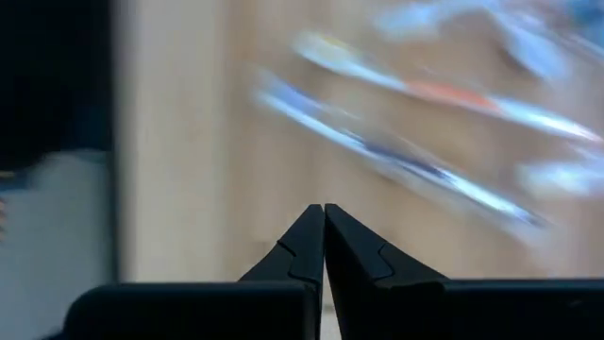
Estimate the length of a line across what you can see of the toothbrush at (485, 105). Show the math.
Real size ≈ 18.7 cm
Opposite edges: (296, 42), (592, 142)
Size in the image = sqrt((592 - 296)^2 + (142 - 42)^2) = 312 px
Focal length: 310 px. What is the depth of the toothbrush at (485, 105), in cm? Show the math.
Depth = focal length * real size / size in the image = 310 * 18.7 / 312 = 18.6 cm
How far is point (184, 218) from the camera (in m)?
0.216
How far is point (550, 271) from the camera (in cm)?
18.7
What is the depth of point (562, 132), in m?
0.180
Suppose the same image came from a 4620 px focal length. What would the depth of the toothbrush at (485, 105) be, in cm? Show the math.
Depth = focal length * real size / size in the image = 4620 * 18.7 / 312 = 276.9 cm
